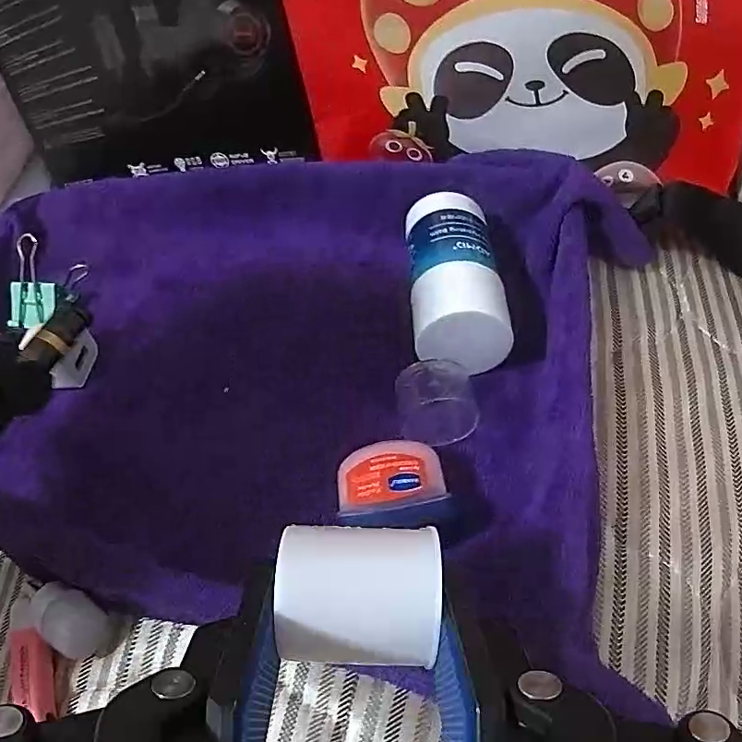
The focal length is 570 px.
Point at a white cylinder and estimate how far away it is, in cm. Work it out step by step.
Position in the image: (353, 594)
Edges: (274, 591), (441, 598)
Apparent span = sqrt((441 - 274)^2 + (598 - 591)^2) = 167 px
True span ≈ 3.1 cm
Distance from the camera = focal length * true span / apparent span = 570 * 3.1 / 167 = 10.6 cm
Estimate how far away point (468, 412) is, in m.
0.188
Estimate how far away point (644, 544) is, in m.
0.171
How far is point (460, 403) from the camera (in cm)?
18.5
